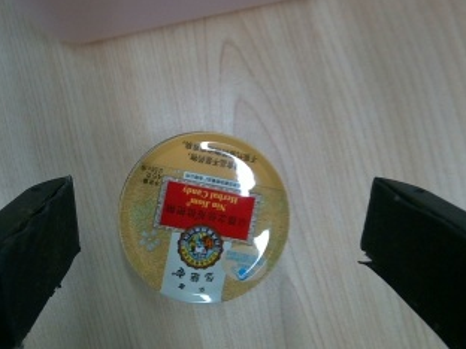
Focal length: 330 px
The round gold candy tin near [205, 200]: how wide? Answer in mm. 68 millimetres
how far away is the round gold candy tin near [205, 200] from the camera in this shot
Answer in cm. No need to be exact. 13 centimetres
